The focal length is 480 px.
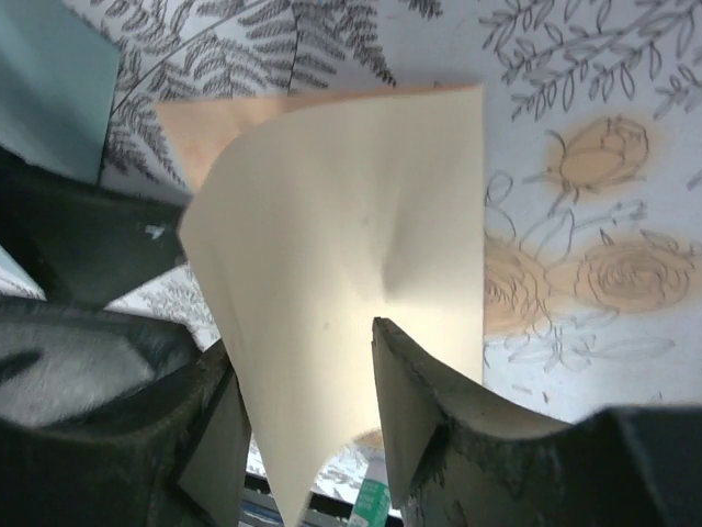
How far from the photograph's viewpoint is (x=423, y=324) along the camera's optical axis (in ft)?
0.551

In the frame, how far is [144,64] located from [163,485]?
0.128m

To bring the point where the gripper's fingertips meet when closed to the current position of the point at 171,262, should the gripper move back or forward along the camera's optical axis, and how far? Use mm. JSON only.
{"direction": "forward", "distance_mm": 34}

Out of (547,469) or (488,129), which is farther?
(488,129)

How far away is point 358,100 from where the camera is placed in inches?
4.92

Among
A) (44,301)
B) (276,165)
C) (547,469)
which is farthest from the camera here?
(276,165)

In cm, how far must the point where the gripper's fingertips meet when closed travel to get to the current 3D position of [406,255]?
3.6

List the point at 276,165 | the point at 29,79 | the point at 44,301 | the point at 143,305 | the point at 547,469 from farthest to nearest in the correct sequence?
the point at 143,305
the point at 29,79
the point at 276,165
the point at 44,301
the point at 547,469

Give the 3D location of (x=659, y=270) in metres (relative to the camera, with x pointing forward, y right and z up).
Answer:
(0.130, 0.081, -0.002)

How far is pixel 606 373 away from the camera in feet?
0.539

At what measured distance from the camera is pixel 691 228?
0.120 meters

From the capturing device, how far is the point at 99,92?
0.509 feet

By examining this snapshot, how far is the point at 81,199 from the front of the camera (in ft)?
0.541

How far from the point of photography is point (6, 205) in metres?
0.162

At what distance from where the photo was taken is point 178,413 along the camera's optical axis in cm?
7.3

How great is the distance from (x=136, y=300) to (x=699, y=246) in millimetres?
244

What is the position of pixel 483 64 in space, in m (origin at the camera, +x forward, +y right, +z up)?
(0.109, 0.029, 0.045)

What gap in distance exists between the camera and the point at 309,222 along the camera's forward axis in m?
0.138

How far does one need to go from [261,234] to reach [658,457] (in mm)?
105

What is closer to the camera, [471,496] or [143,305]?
[471,496]

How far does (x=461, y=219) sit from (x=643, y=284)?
0.052m

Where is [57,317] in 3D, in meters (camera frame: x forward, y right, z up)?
(0.102, -0.066, -0.012)

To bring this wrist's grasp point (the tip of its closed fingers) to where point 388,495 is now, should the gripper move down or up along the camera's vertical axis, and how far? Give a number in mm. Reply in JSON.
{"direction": "down", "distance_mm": 113}

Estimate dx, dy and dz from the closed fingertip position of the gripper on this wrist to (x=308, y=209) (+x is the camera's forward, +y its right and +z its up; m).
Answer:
(-0.012, -0.001, 0.036)

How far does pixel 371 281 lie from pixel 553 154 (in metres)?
0.066

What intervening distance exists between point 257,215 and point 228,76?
0.044m

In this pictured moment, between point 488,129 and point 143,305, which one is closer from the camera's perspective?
point 488,129
